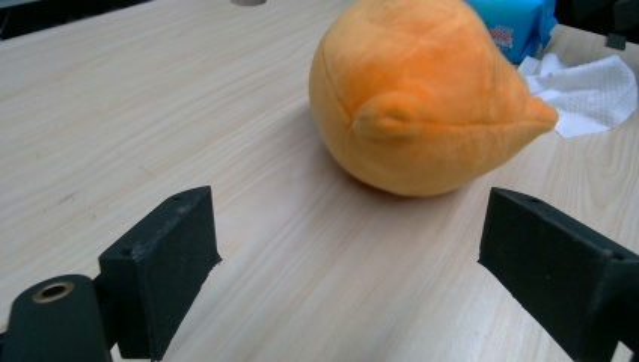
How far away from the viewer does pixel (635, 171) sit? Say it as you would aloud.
Twenty-five centimetres
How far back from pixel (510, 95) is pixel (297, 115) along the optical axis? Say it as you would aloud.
Twelve centimetres
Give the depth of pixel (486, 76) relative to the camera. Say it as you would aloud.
Fifteen centimetres
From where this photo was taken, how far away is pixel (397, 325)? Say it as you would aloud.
Sixteen centimetres
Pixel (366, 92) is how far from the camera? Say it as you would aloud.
Fifteen centimetres
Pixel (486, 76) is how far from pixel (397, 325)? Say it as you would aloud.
Thirteen centimetres
